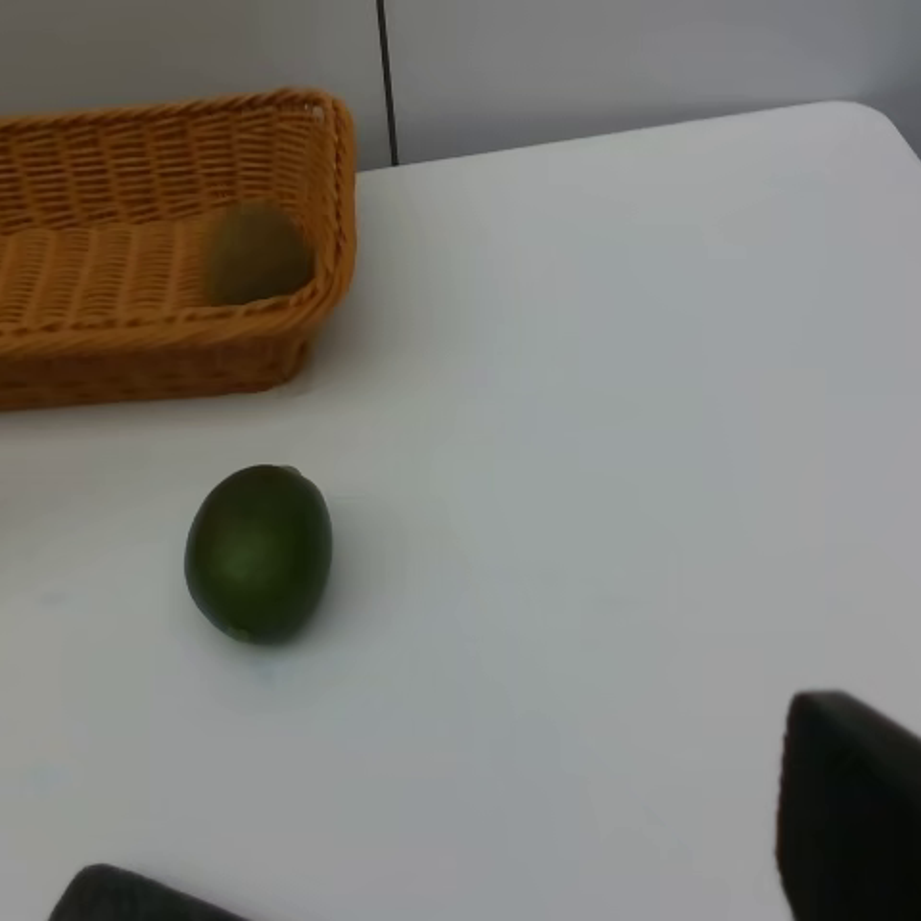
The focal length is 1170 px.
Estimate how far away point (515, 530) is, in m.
0.483
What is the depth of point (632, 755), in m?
0.413
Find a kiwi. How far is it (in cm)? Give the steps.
Position in the image: (259, 258)
Edge pixels: (206, 254), (311, 254)
Apparent span = 311 − 206 = 105 px
Actual span ≈ 4.9 cm
Distance = focal length × actual span ÷ apparent span = 1170 × 4.9 ÷ 105 = 54.6 cm
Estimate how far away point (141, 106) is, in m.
0.601
